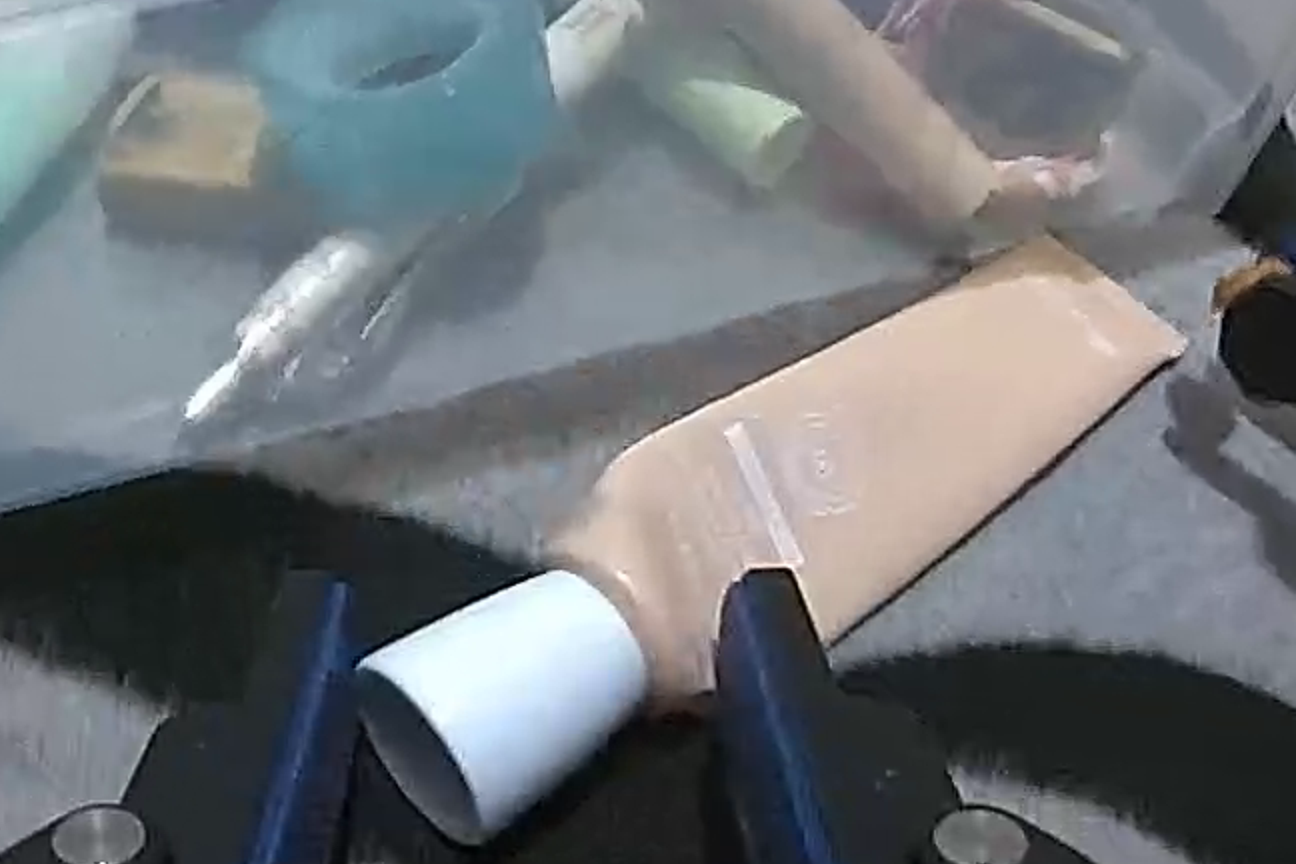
Loading items starting from the right side of the image, is the beige tube at column 863, row 439 loaded before or after the white cap at column 517, row 699?
before
If a detector's box for the white cap at column 517, row 699 landed squarely on the beige tube at column 863, row 439, is the box displaced to the left or right of where it belongs?
right
